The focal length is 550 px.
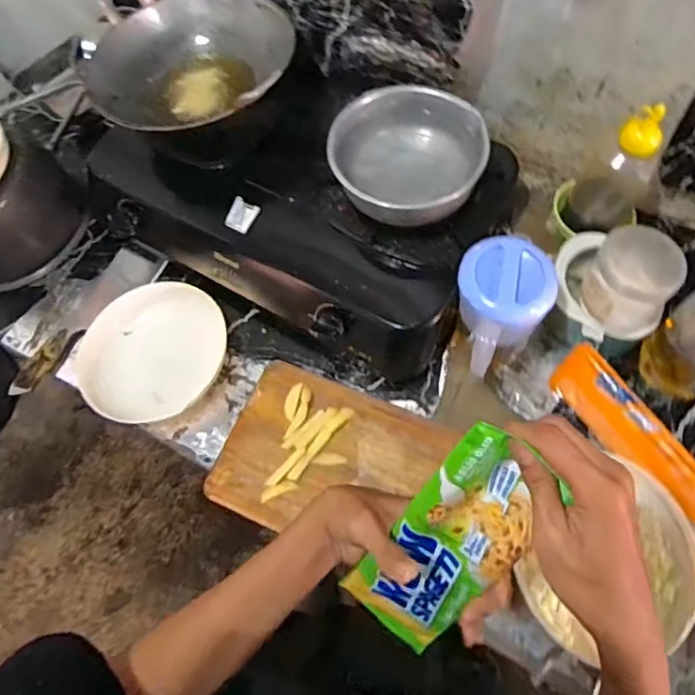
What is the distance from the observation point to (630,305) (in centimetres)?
60.2

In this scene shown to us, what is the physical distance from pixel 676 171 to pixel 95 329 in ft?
2.66

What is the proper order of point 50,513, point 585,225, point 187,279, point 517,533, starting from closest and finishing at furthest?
point 517,533 < point 585,225 < point 187,279 < point 50,513

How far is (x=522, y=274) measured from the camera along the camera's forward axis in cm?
57.7

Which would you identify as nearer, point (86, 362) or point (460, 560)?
point (460, 560)

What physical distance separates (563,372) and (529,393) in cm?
4.9

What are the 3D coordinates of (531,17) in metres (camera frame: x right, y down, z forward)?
(0.223, -0.398, 0.584)

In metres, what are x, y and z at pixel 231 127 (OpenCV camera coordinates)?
(-0.162, -0.311, 0.736)

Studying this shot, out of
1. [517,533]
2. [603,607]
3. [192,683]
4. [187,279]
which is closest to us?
[603,607]

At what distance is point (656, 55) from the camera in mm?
559

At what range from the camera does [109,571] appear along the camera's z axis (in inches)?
55.61

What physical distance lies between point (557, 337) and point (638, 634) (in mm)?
470

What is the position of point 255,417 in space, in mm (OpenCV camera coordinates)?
(-111, 78, 733)

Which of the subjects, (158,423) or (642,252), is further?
(158,423)

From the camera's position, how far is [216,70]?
30.25 inches

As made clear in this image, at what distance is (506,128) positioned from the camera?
2.537ft

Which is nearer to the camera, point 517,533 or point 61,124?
point 517,533

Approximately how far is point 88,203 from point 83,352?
255 millimetres

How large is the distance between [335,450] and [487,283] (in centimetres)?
27.8

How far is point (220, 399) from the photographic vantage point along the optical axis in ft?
2.50

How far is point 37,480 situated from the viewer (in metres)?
1.50

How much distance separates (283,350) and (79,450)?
94.2 cm

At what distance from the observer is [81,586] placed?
1402 millimetres
